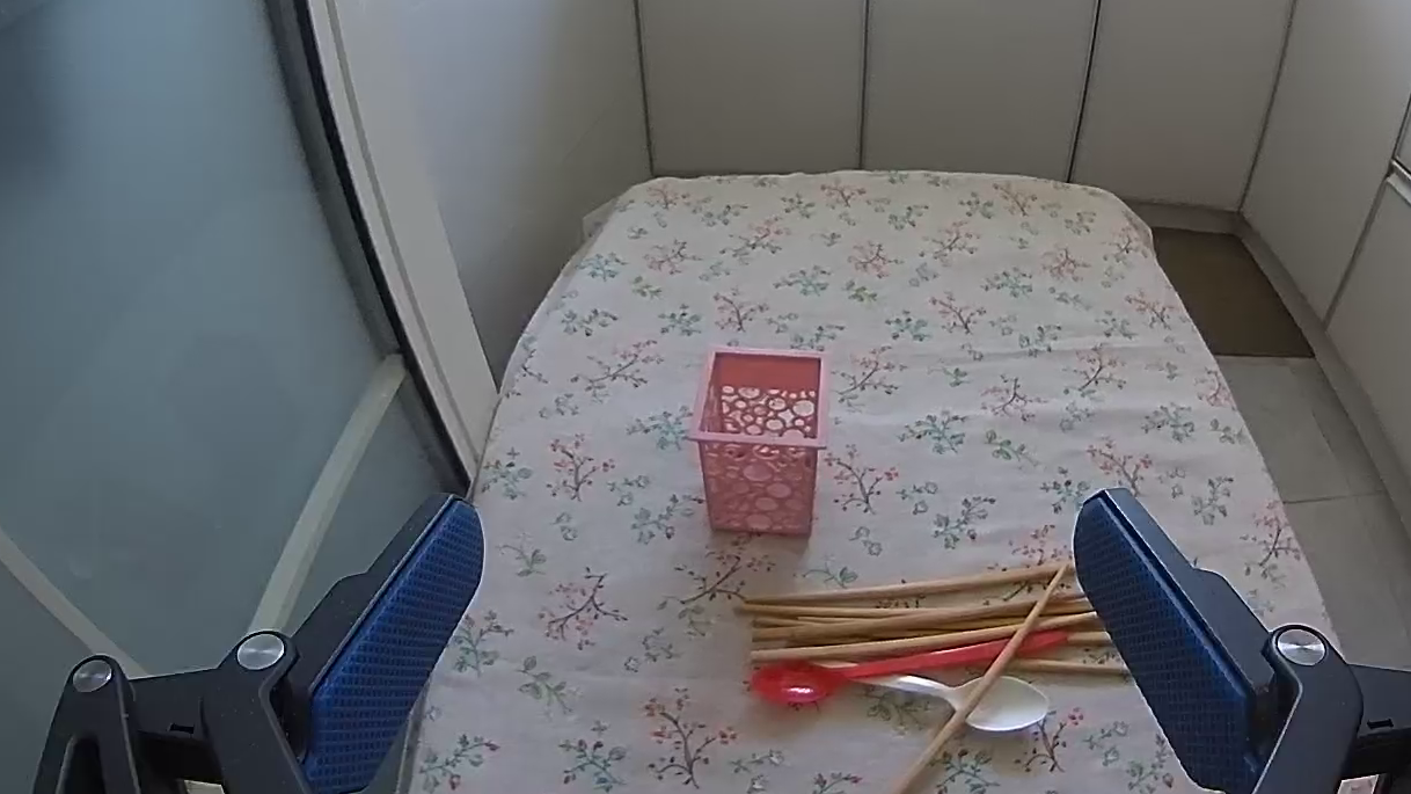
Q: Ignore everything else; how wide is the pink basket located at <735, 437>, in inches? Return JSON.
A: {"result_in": 2.9}
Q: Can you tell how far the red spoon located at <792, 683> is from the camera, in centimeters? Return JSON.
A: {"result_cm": 36.1}
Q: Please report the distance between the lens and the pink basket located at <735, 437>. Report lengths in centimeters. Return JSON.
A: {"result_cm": 39.6}
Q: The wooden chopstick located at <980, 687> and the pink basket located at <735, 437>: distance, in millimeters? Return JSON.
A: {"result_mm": 204}
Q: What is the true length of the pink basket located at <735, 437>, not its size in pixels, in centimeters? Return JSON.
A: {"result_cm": 11.9}
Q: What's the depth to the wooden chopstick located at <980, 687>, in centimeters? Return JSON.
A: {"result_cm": 35.1}
